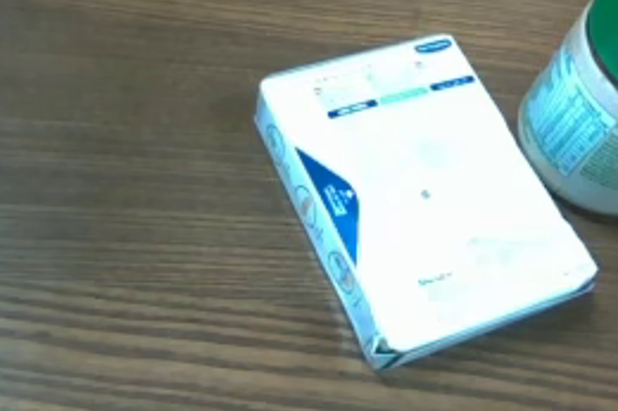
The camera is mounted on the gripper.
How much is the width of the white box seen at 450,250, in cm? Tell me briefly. To fit around the white box seen at 450,250, the fingers should spread 8.1cm.
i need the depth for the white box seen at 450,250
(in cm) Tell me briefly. The camera is separated from the white box seen at 450,250 by 25.3cm.
